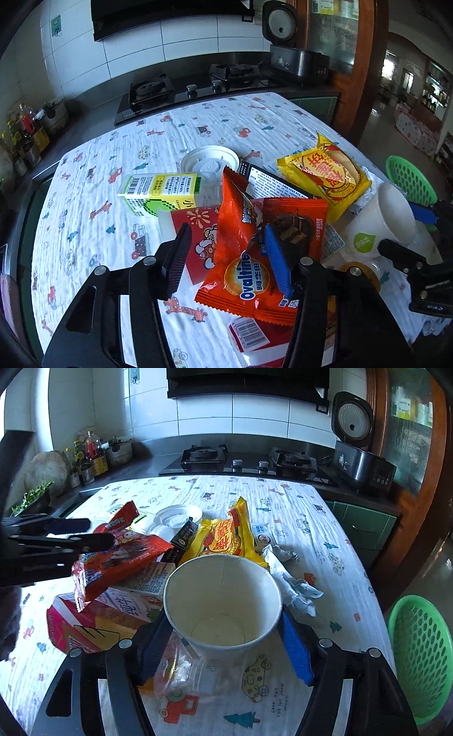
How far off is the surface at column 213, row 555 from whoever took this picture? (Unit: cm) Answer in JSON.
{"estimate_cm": 13.6}
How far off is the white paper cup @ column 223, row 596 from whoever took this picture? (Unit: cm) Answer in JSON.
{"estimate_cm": 14.6}
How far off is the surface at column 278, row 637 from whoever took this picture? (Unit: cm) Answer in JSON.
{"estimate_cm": 18.1}
